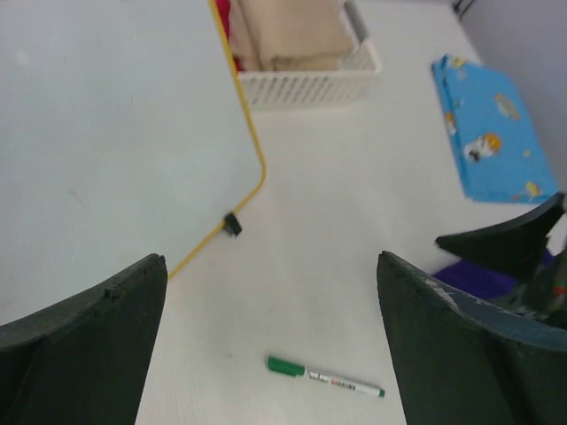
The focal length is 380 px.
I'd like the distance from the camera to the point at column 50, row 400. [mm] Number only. 70
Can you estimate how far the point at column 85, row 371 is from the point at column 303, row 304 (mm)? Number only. 388
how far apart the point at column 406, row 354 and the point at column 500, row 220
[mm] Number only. 579
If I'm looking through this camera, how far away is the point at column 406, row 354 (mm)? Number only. 116
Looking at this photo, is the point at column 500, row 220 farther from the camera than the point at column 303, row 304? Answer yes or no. Yes.
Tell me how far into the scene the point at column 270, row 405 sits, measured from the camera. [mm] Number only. 404
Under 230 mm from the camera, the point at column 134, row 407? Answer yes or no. Yes.
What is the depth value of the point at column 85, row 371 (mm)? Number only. 83
